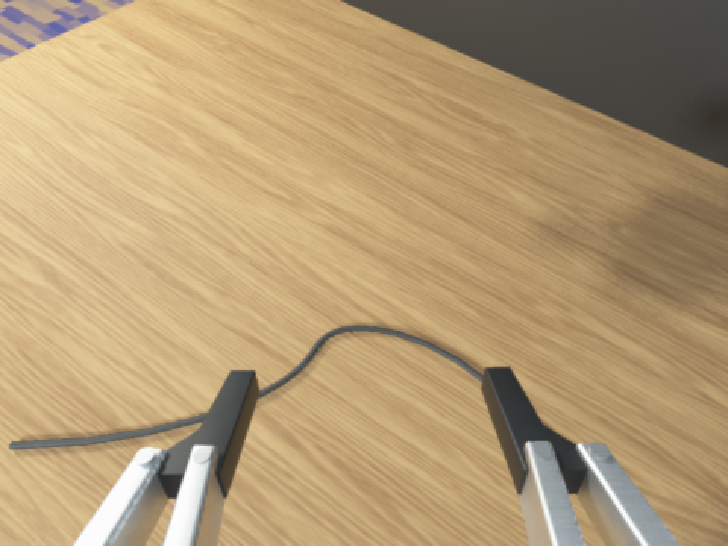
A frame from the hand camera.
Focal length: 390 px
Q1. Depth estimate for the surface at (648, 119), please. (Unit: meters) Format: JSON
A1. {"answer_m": 0.506}

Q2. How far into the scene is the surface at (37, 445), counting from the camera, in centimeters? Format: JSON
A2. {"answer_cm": 27.1}

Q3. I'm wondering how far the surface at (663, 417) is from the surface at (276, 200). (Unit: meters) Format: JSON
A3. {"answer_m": 0.406}

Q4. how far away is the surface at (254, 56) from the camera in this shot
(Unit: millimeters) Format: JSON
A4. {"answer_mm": 531}

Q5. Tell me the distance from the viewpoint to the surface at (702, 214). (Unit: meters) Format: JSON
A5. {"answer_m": 0.450}

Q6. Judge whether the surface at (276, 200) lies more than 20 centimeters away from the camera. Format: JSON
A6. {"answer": true}

